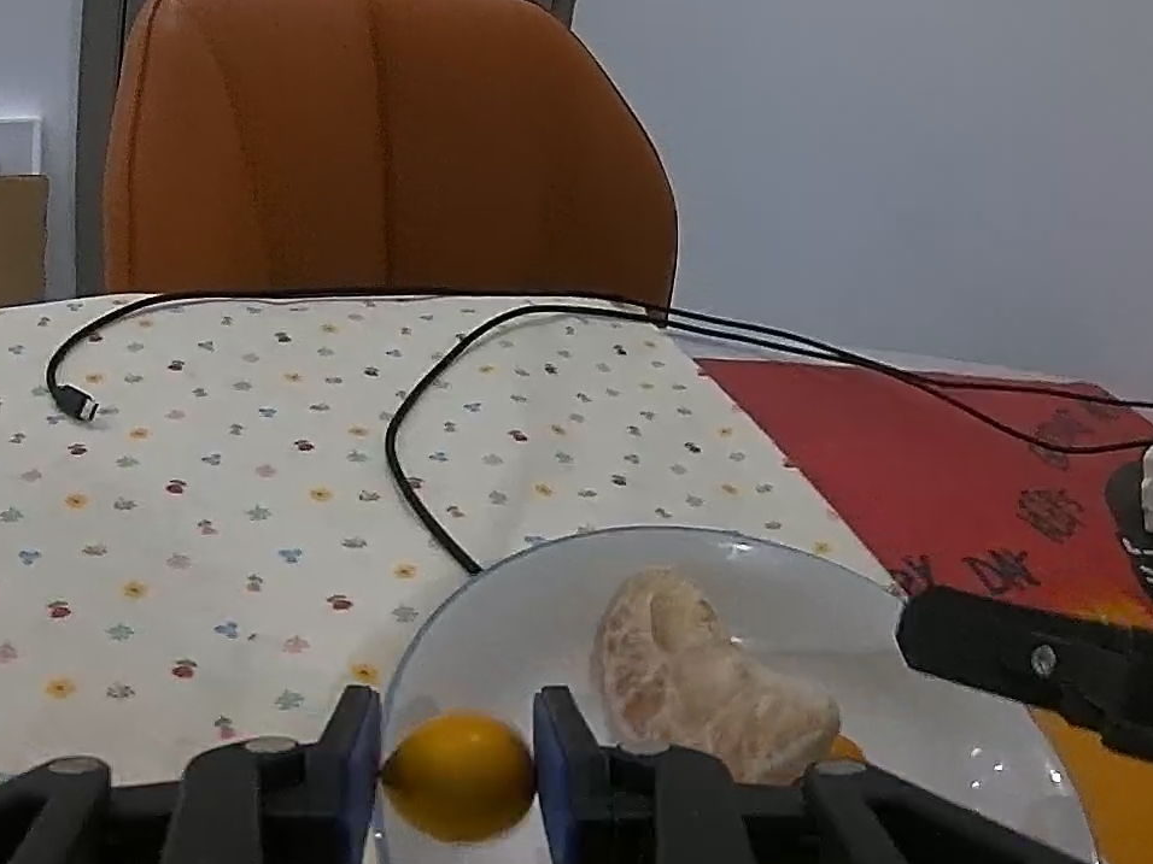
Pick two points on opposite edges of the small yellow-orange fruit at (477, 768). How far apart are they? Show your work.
Actual size: about 2.2 cm
Endpoints: (403, 818), (521, 739)
Size in the image = sqrt((521 - 403)^2 + (818 - 739)^2) = 142 px
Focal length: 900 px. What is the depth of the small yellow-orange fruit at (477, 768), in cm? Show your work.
Depth = focal length * actual size / size in the image = 900 * 2.2 / 142 = 13.9 cm
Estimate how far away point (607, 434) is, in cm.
39.7
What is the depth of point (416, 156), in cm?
61.5
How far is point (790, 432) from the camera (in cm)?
43.5
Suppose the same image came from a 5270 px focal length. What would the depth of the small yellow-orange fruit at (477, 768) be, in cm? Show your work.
Depth = focal length * actual size / size in the image = 5270 * 2.2 / 142 = 81.6 cm
